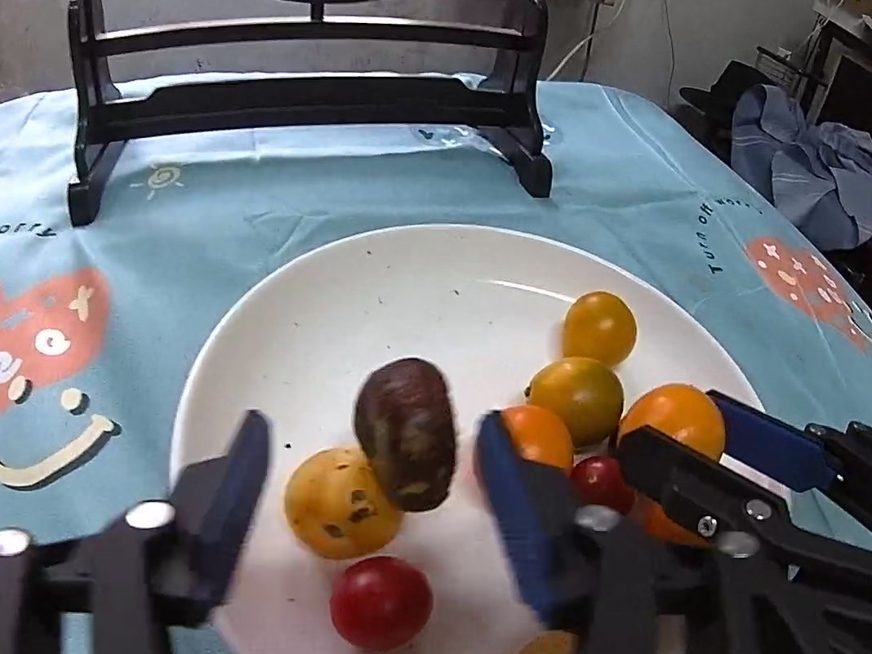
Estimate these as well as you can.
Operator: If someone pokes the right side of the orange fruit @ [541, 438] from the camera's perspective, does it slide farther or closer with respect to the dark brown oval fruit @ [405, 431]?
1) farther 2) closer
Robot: 2
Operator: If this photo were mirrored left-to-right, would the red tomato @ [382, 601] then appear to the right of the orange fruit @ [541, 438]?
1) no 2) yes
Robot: 2
